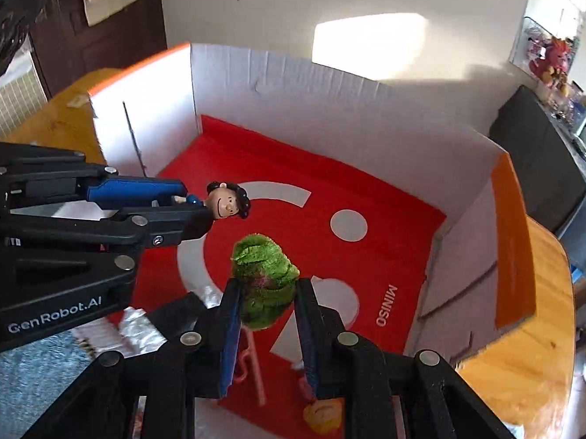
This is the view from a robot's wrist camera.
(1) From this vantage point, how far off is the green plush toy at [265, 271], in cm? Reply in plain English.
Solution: The depth of the green plush toy at [265, 271] is 11.6 cm.
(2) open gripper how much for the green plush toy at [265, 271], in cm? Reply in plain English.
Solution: The physical width of the green plush toy at [265, 271] comes out to 2.6 cm.
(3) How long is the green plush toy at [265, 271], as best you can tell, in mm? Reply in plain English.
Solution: At its longest, the green plush toy at [265, 271] measures roughly 41 mm.
